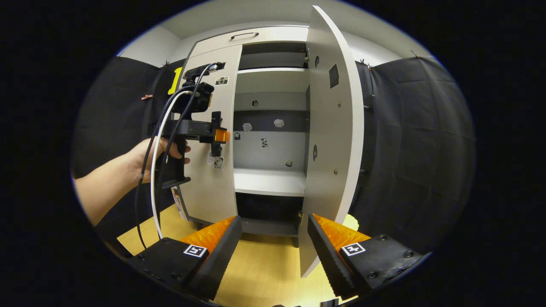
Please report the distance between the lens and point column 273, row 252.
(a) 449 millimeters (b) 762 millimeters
a
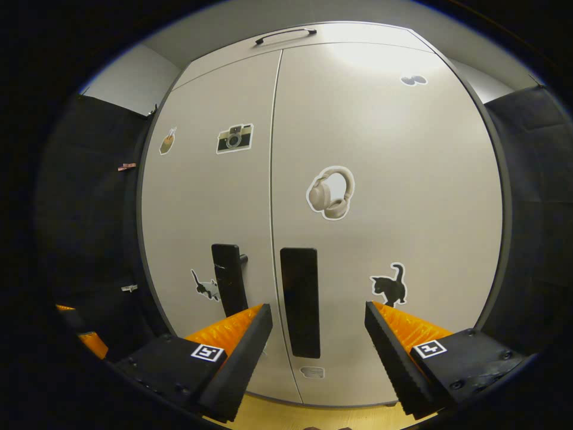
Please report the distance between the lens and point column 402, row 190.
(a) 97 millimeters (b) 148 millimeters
b
